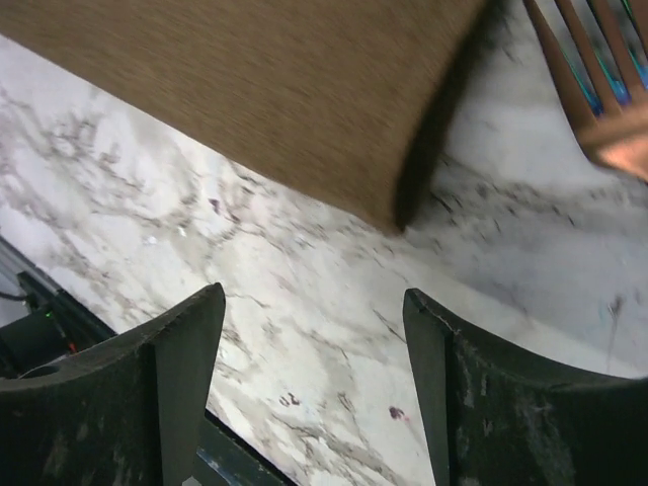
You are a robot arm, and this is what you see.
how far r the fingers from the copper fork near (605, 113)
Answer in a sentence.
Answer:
Right now, the copper fork near (605, 113) is 10.8 centimetres from the gripper tips.
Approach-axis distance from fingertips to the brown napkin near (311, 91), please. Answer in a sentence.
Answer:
In the pointing direction, the distance still to close between the jaws and the brown napkin near (311, 91) is 5.8 centimetres.
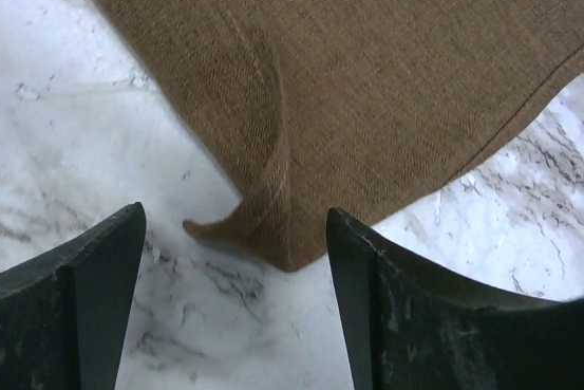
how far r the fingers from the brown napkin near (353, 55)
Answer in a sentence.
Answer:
Right now, the brown napkin near (353, 55) is 9.1 centimetres from the gripper tips.
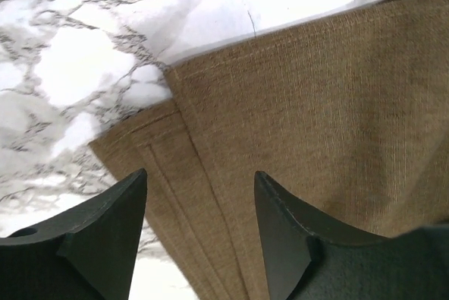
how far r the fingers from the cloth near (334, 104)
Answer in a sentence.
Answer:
Right now, the cloth near (334, 104) is 10.6 centimetres from the gripper tips.
